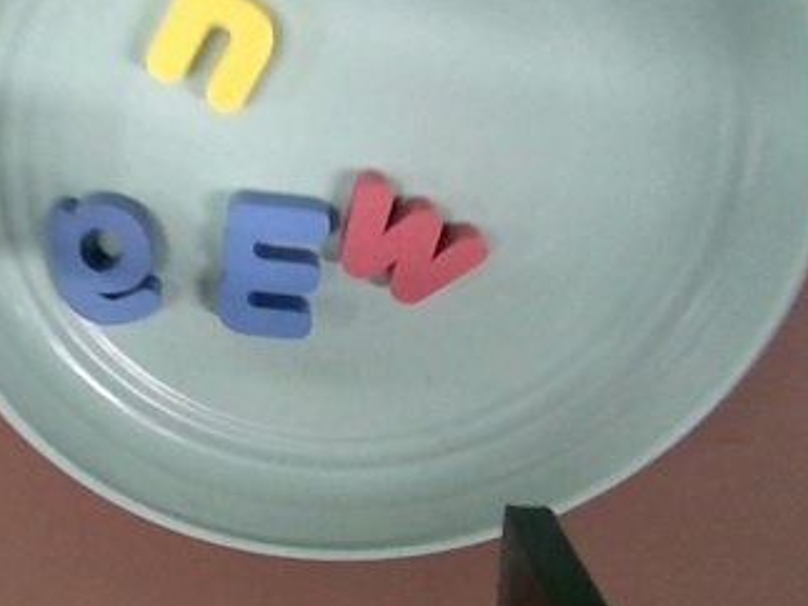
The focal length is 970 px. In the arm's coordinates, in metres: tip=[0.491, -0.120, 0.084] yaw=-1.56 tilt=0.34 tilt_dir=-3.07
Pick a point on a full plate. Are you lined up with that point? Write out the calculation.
Full plate: pixel (671, 23)
Going straight down, the gripper lands at: (226, 303)
Gap right in the image ≈ 0.101 m
Gap up in the image ≈ 0.068 m
Image right, in the arm's axes = (cos(yaw), sin(yaw)) = (cos(-1.56), sin(-1.56)) = (0.011, -1.000)
Image up, in the arm's axes = (-sin(yaw), cos(yaw)) = (1.000, 0.011)
Move = gap right × image right + gap up × image up = 0.101 × (0.011, -1.000) + 0.068 × (1.000, 0.011) = (0.069, -0.100) m
Target = tip + move = (0.491, -0.120) + (0.069, -0.100) = (0.560, -0.220) m
Distance to move = √(0.069² + (-0.100)²) = 0.121 m
Lined up (within 0.02 m)? 0.121 ≥ 0.02, so no
